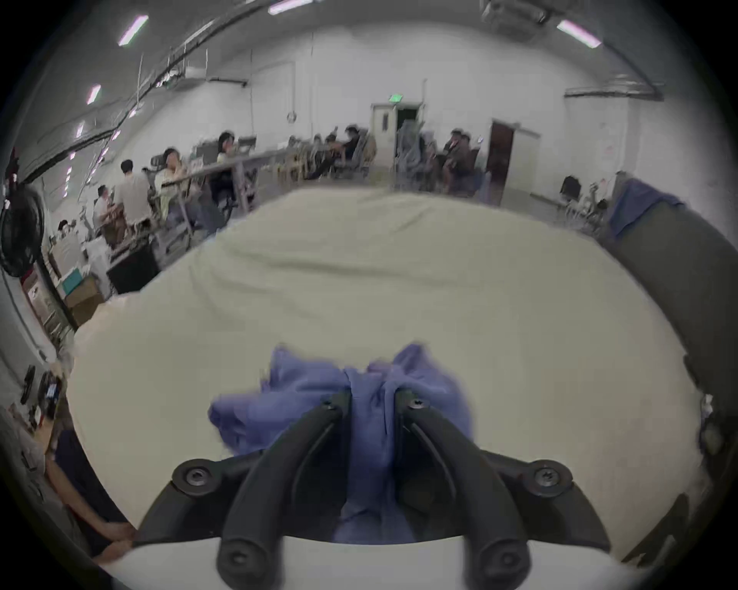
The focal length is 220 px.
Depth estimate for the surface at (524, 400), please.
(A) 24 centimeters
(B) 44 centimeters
(A)
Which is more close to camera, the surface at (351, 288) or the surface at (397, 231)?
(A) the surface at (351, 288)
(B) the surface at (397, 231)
(A)
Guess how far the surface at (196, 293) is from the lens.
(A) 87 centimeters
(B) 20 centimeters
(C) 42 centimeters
(C)
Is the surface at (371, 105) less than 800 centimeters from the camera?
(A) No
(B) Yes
(B)
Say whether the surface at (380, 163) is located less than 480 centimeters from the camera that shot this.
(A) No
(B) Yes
(A)
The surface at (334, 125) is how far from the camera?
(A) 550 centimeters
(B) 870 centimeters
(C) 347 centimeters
(A)
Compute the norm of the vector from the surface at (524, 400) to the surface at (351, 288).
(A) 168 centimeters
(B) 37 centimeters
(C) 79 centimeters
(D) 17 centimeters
(B)
